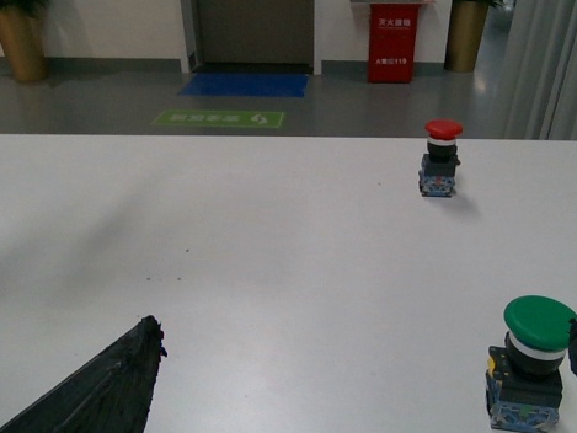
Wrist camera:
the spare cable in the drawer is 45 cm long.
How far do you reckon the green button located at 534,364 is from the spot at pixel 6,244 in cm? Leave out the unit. 44.2
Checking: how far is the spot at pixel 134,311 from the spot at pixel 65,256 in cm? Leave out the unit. 10.9
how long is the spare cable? the spare cable is 45 cm long.
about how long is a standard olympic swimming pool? an olympic swimming pool is 50 meters long.
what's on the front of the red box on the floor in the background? it has white chinese writing on it.
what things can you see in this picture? there's a green push button, a red push button, a white tabletop, a blue mat, a red box and part of a dark gripper.
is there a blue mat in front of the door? yes, there's a blue mat on the floor by the door.
